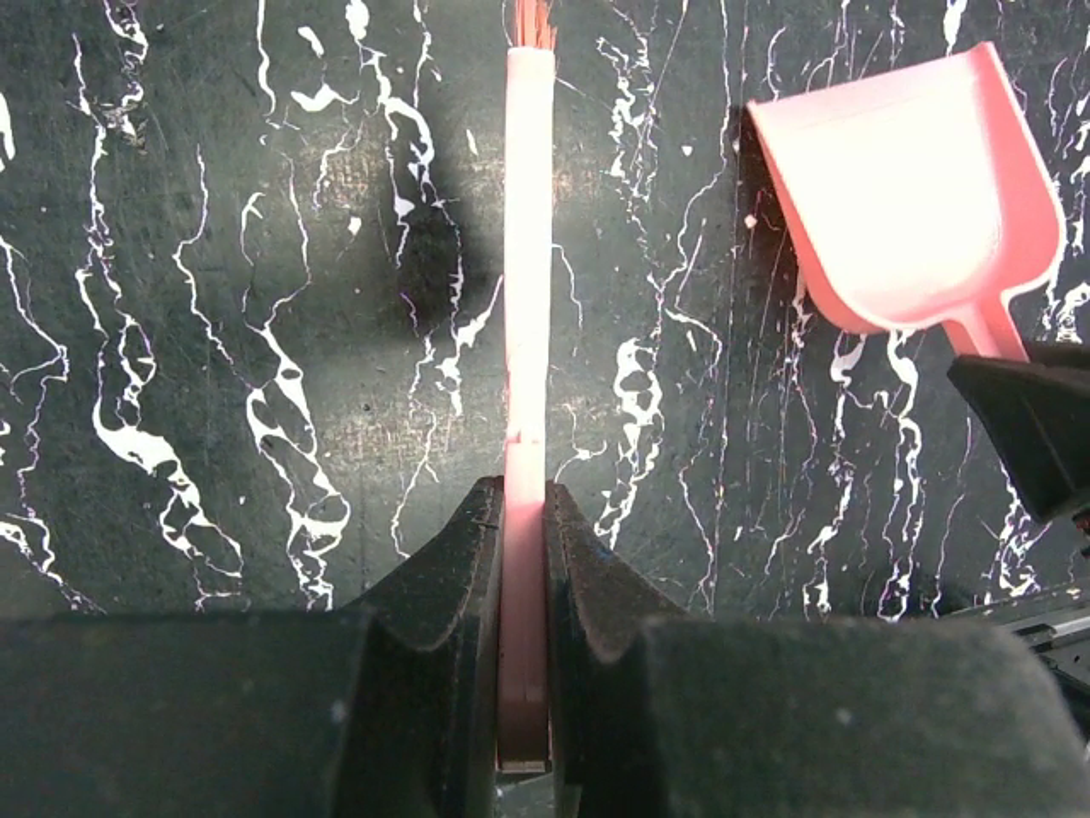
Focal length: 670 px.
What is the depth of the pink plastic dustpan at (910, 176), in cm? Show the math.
True size ~ 14.6 cm
Edges: (879, 77), (967, 353)
Size in the image = sqrt((967 - 879)**2 + (353 - 77)**2) = 290 px
Distance from the camera = focal length * true size / size in the image = 670 * 14.6 / 290 = 33.7 cm
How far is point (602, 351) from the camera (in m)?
0.317
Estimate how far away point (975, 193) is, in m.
0.348
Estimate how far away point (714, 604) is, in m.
0.375
